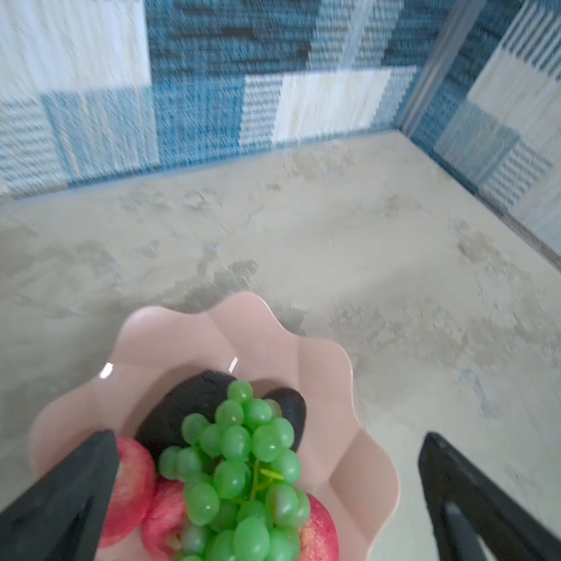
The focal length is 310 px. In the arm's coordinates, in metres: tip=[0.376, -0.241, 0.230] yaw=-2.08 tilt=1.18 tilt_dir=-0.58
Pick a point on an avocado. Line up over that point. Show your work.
Avocado: at (288, 394)
Spot straight below the gripper: (229, 506)
Gap right in the image ≈ 0.048 m
Gap up in the image ≈ 0.076 m
Image right, in the arm's axes = (cos(yaw), sin(yaw)) = (cos(-2.08), sin(-2.08)) = (-0.487, -0.873)
Image up, in the arm's axes = (-sin(yaw), cos(yaw)) = (0.873, -0.487)
Move = gap right * image right + gap up * image up = 0.048 * (-0.487, -0.873) + 0.076 * (0.873, -0.487) = (0.043, -0.079) m
New position = tip + move = (0.376, -0.241) + (0.043, -0.079) = (0.419, -0.320) m
Distance to move = sqrt(0.043^2 + (-0.079)^2) = 0.090 m
Lined up to begin with (within 0.02 m)? 0.090 >= 0.02, so no
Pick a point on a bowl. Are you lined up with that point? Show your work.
Bowl: at (234, 340)
Spot straight below the gripper: (229, 506)
Gap right in the image ≈ 0.000 m
Gap up in the image ≈ 0.129 m
Image right, in the arm's axes = (cos(yaw), sin(yaw)) = (cos(-2.08), sin(-2.08)) = (-0.487, -0.873)
Image up, in the arm's axes = (-sin(yaw), cos(yaw)) = (0.873, -0.487)
Move = gap right * image right + gap up * image up = 0.000 * (-0.487, -0.873) + 0.129 * (0.873, -0.487) = (0.113, -0.063) m
New position = tip + move = (0.376, -0.241) + (0.113, -0.063) = (0.489, -0.304) m
Distance to move = sqrt(0.113^2 + (-0.063)^2) = 0.129 m
Lined up (within 0.02 m)? 0.129 >= 0.02, so no
